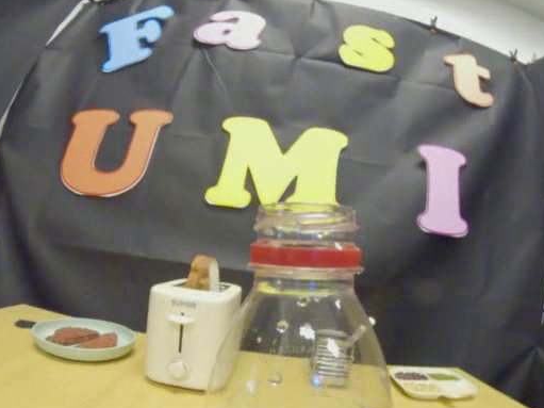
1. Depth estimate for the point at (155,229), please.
32.0 in
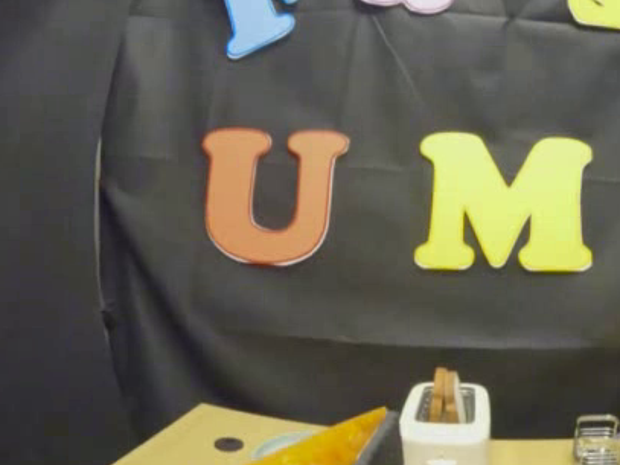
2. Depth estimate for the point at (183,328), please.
41.7 in
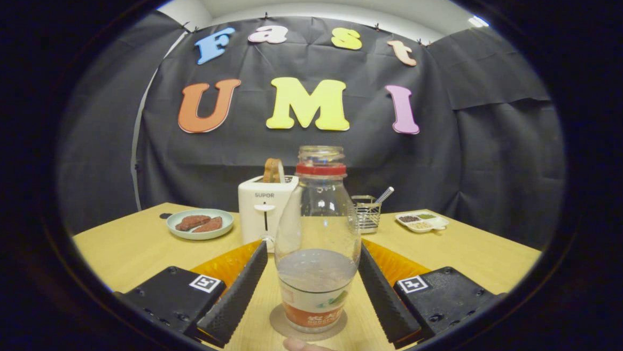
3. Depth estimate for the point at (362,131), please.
26.6 in
